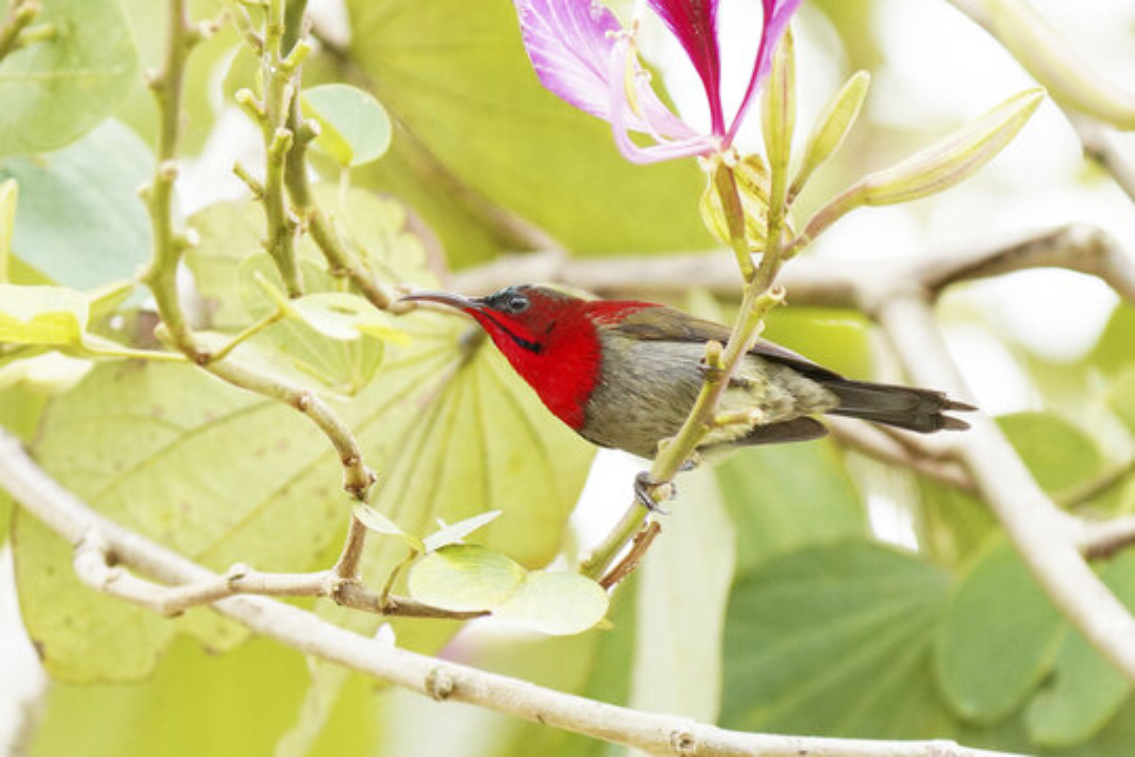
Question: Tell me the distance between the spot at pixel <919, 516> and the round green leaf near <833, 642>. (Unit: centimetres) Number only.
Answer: 6.0

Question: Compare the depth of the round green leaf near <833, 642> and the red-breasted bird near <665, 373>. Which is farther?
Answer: round green leaf

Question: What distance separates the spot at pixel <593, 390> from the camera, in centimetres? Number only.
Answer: 40.2

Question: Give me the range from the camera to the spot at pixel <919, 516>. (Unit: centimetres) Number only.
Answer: 53.3

